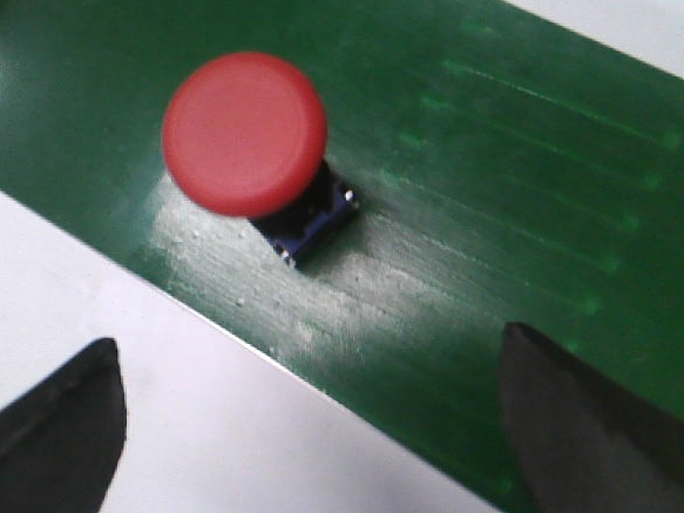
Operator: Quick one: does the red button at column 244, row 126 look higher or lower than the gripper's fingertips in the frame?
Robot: Higher.
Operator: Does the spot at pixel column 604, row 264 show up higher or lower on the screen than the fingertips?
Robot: Higher.
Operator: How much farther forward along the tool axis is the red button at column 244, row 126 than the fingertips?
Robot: About 1.0in.
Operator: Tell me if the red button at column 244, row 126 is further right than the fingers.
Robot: No.
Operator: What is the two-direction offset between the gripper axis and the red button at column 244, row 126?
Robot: Left by 0.6in and up by 1.8in.
